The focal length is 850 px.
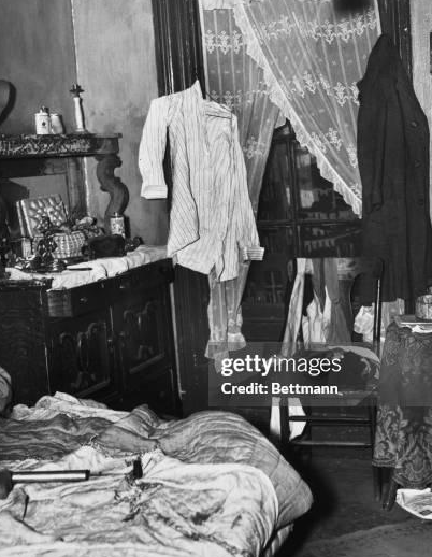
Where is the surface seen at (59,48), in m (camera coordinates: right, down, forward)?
(-0.89, -1.31, 4.82)

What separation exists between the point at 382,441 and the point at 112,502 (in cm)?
157

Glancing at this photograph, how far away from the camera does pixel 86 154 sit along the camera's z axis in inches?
189

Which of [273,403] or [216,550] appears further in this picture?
[273,403]

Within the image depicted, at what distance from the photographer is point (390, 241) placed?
424 cm

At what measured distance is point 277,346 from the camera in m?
4.71

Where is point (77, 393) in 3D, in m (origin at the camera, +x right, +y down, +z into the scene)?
(-0.66, 0.54, 4.05)

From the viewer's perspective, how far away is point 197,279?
4.91m

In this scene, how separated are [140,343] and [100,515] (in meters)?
2.35

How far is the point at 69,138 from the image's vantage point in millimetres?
4475

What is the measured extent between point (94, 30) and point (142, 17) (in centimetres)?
32

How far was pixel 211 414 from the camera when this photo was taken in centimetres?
288

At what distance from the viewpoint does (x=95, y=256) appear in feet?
14.6

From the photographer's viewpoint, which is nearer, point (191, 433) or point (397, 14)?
point (191, 433)

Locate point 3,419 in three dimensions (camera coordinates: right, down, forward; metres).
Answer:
(-0.77, 0.51, 3.09)

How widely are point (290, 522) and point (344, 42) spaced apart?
2692mm

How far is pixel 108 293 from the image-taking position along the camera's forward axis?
429cm

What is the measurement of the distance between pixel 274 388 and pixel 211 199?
3.72ft

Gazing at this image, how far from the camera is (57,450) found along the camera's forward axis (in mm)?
2766

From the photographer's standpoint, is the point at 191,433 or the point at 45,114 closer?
the point at 191,433

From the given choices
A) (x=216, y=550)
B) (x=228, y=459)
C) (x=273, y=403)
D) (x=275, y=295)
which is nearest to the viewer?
(x=216, y=550)

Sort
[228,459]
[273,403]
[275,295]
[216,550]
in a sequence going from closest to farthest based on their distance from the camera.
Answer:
1. [216,550]
2. [228,459]
3. [273,403]
4. [275,295]

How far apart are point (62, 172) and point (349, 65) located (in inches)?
67.8
